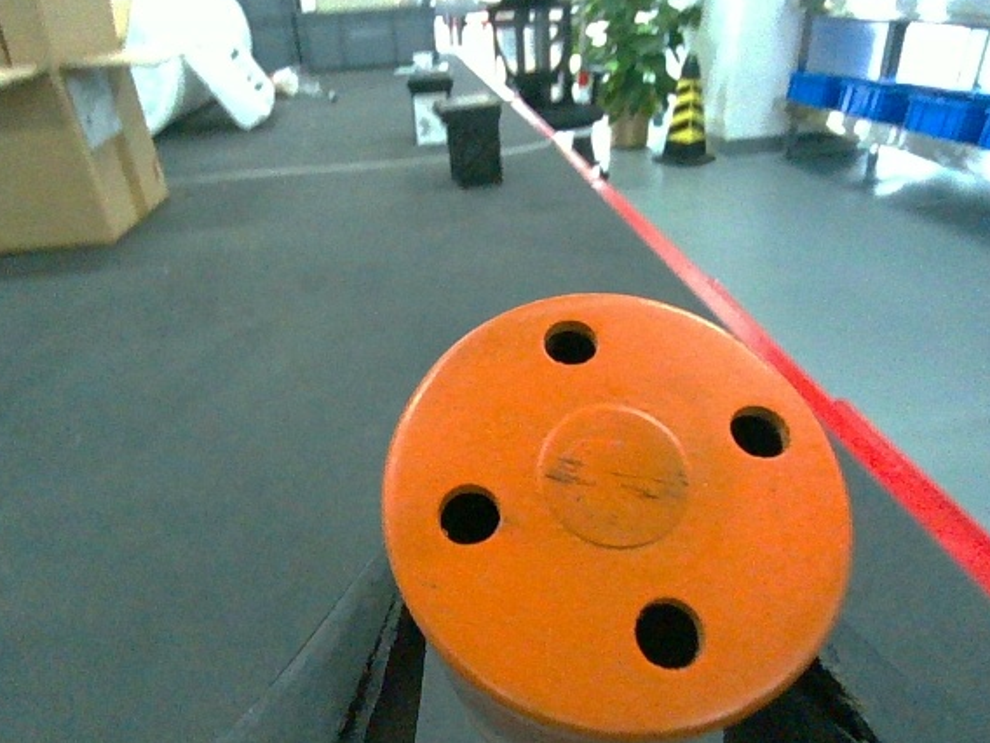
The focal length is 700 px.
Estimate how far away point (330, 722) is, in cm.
6.3
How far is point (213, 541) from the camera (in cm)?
48.0
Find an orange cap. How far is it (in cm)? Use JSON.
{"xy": [617, 513], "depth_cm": 6.4}
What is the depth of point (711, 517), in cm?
6.4
